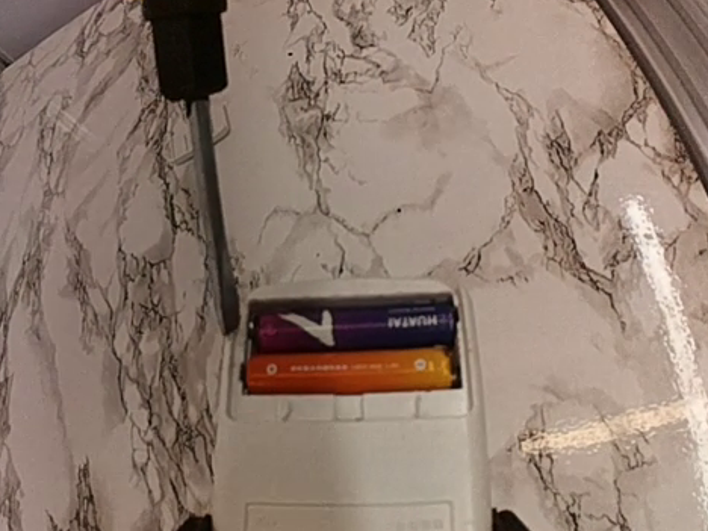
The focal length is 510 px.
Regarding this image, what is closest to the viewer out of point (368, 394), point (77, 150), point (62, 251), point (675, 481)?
point (368, 394)

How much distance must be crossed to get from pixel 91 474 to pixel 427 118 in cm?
30.2

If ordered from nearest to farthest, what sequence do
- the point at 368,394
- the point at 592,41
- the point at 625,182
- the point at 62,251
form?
the point at 368,394
the point at 625,182
the point at 592,41
the point at 62,251

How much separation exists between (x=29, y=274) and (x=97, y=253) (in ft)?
0.295

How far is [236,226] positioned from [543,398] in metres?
0.201

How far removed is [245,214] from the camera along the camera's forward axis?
0.308 metres

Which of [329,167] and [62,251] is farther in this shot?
[62,251]

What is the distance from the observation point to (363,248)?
270 mm

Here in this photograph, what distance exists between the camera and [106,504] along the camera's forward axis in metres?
0.265

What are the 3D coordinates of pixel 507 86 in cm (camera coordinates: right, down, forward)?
(9.0, -10.4, 27.9)

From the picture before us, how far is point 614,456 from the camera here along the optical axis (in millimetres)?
189

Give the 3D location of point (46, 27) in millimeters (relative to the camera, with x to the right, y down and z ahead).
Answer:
(-457, -358, 613)

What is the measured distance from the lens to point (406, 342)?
0.107 metres

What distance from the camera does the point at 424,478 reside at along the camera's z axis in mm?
86

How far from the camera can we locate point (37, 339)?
34.1cm

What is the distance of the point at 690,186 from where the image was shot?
218 millimetres

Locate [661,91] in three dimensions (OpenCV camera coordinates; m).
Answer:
(0.173, -0.098, 0.242)

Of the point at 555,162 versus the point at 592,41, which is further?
the point at 592,41

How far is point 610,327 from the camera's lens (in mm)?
210

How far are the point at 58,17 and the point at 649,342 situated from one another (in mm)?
796

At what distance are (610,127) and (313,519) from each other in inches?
9.78

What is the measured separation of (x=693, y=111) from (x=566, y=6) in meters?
0.112

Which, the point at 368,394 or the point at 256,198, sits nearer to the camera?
the point at 368,394
